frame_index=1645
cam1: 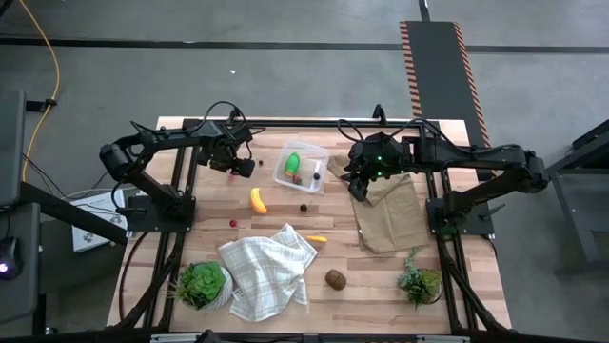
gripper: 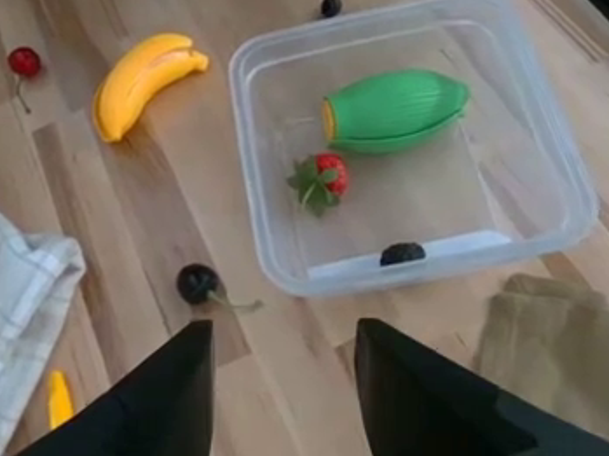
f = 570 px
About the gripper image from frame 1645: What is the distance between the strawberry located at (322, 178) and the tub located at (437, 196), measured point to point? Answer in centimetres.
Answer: 7.8 cm
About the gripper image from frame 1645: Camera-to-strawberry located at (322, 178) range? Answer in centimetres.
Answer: 34.1 cm
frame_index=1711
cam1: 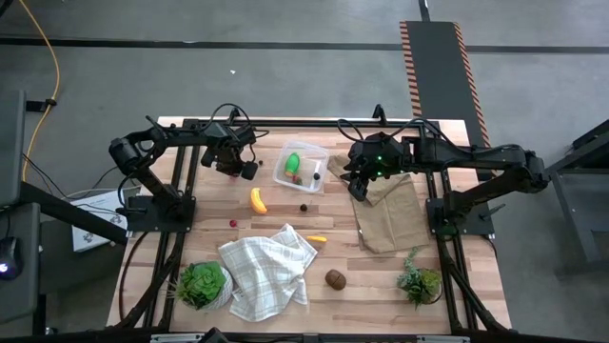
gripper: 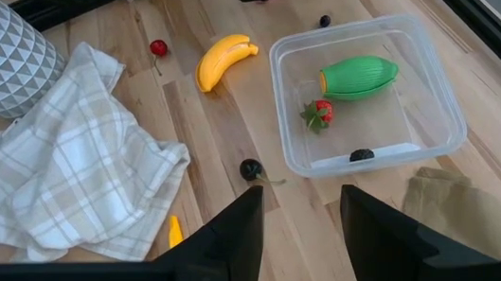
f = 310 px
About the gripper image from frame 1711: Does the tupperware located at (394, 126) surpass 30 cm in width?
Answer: no
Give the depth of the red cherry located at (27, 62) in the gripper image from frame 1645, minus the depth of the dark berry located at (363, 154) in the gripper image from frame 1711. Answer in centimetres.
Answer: 11.0 cm
